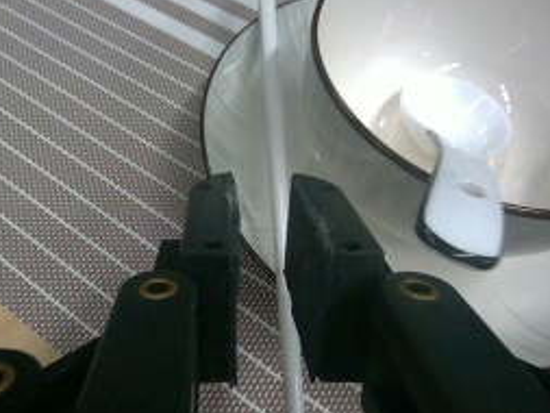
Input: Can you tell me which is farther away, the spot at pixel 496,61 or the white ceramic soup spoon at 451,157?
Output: The spot at pixel 496,61
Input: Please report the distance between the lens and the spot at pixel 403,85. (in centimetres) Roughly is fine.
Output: 19 centimetres
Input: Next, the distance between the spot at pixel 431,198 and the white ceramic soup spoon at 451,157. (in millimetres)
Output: 23 millimetres
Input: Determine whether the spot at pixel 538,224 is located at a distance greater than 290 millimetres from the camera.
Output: Nope
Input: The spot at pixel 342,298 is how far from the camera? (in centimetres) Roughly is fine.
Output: 8 centimetres
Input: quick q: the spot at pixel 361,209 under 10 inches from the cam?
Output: Yep
